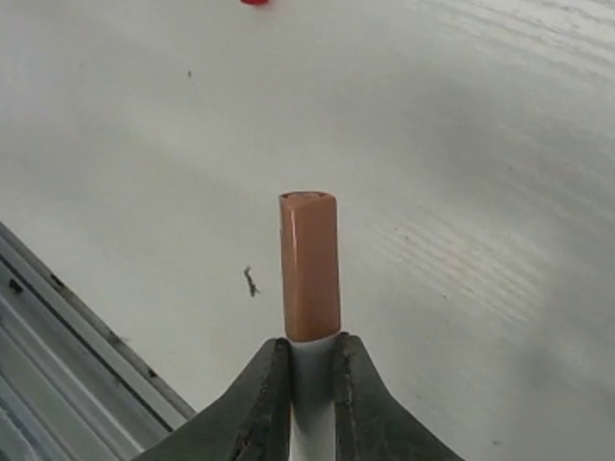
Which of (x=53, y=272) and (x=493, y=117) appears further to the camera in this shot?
(x=53, y=272)

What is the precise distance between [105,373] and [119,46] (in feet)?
0.535

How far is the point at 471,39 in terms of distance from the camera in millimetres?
203

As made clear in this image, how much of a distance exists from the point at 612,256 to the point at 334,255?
0.286 ft

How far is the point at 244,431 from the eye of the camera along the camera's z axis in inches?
3.51

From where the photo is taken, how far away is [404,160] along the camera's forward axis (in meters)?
0.220

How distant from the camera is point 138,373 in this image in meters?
0.327

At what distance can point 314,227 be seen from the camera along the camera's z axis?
13.7cm

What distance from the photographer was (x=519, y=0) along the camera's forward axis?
0.630 feet

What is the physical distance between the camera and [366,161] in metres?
0.230

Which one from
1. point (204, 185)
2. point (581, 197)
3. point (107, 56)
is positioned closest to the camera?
point (581, 197)

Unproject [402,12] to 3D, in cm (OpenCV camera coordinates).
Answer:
(3.1, -7.0, 21.8)

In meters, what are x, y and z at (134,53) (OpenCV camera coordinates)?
(-0.078, -0.080, 0.311)

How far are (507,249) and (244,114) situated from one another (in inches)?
4.75

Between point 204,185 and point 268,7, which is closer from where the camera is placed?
point 268,7

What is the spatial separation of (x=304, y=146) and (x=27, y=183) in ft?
0.673

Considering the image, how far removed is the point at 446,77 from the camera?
0.685 ft
